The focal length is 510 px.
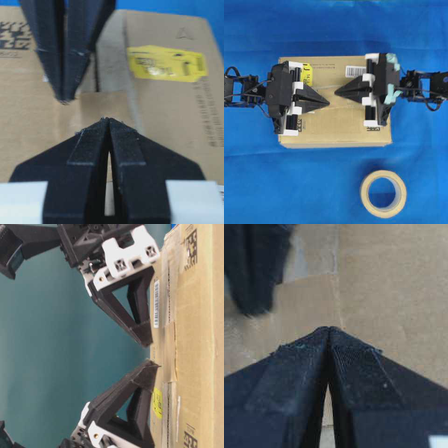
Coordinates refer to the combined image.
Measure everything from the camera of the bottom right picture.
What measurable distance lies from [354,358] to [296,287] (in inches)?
3.33

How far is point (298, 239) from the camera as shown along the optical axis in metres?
0.202

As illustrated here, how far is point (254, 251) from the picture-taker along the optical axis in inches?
6.29

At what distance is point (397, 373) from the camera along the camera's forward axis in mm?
99

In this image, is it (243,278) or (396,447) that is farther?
(243,278)

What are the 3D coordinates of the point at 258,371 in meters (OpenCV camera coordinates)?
(-0.015, 0.007, 0.097)

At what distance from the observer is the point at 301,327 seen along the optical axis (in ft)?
0.592

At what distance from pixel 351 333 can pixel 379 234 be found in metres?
0.046

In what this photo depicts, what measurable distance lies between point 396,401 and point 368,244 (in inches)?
4.94

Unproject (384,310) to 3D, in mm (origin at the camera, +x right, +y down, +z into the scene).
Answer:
(17, -9, 181)

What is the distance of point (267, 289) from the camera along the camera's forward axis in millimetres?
170

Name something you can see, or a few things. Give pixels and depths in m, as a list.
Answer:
- tape (278,305): 0.186 m
- seams (335,263): 0.194 m

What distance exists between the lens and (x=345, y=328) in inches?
7.01

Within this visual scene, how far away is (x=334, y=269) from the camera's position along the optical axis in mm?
192

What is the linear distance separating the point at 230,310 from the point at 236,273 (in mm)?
26

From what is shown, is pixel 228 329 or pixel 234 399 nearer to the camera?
pixel 234 399

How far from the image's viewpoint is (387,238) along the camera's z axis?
0.650 feet
